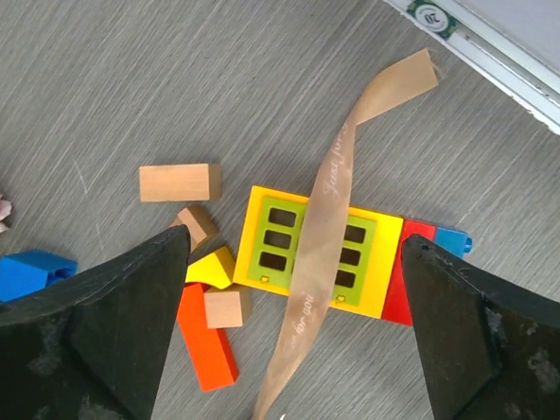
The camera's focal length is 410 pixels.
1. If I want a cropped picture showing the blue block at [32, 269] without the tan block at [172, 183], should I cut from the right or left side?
right
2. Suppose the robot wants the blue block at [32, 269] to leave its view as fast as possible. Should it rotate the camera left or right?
right
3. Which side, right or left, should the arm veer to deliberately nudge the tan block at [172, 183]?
left
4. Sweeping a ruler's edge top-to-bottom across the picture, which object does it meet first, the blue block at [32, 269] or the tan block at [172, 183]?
the tan block
